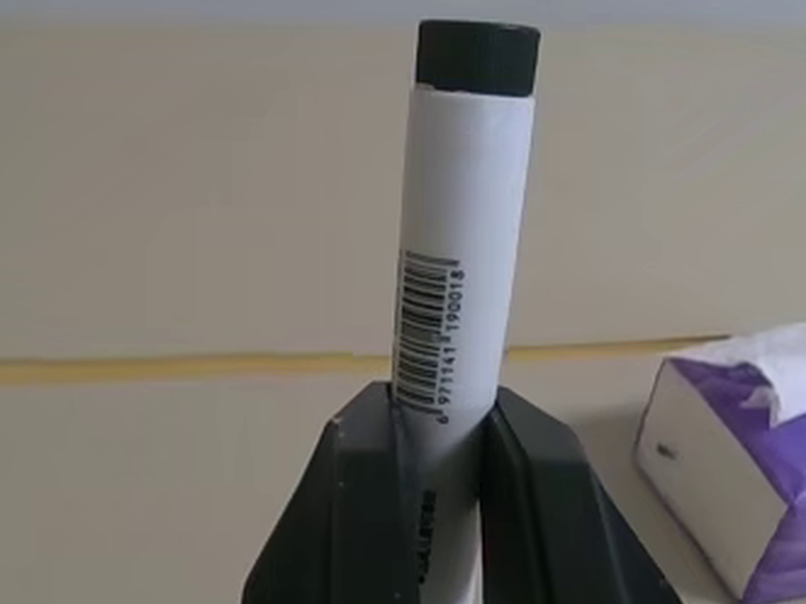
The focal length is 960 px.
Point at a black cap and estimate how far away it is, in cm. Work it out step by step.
Location: (463, 54)
Edge pixels: (416, 51), (535, 63)
Apparent span = √((535 − 416)² + (63 − 51)²) = 120 px
Real span ≈ 1.4 cm
Distance = focal length × real span / apparent span = 960 × 1.4 / 120 = 11.2 cm
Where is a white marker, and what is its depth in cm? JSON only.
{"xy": [468, 115], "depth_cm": 10.9}
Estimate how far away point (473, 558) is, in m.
0.129
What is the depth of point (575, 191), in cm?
64.5
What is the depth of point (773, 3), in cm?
94.7
